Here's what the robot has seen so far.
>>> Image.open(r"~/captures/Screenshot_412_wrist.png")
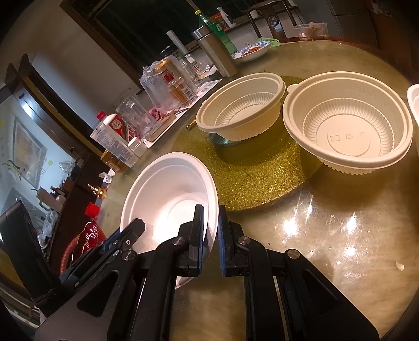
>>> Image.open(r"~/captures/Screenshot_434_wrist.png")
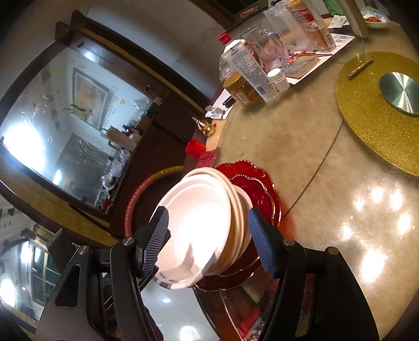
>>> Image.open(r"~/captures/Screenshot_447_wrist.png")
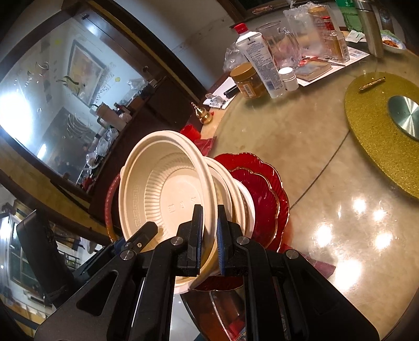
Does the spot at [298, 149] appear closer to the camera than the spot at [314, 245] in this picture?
no
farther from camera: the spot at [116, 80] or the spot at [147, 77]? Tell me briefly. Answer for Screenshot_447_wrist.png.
The spot at [147, 77].
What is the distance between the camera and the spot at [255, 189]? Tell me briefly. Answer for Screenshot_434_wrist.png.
Looks like 22.9 cm.
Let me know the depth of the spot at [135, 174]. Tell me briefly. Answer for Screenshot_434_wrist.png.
106.5 cm from the camera.
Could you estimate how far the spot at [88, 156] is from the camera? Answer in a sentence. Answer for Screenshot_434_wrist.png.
The spot at [88, 156] sits about 96.6 cm away.
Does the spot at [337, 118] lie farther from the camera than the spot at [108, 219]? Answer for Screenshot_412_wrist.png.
no
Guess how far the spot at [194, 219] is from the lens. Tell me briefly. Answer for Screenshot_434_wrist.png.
22.6 cm, roughly.
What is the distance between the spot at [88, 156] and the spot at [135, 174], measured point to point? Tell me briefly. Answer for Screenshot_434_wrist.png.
Straight line: 42.0 cm.
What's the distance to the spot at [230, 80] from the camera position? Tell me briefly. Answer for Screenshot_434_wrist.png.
36.9 cm, roughly.
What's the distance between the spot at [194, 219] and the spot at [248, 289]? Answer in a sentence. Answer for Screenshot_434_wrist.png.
That's roughly 14.9 cm.
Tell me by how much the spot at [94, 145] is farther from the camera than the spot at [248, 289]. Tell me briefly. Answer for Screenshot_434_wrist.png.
About 79.8 cm further away.
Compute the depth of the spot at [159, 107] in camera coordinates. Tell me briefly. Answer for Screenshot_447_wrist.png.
Around 121.7 cm.
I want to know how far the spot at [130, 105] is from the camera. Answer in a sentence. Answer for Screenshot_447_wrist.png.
That's 106.6 cm.
